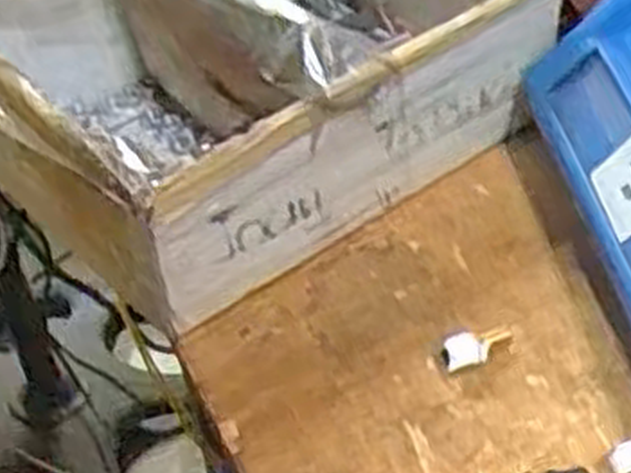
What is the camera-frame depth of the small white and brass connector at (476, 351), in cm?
42.0
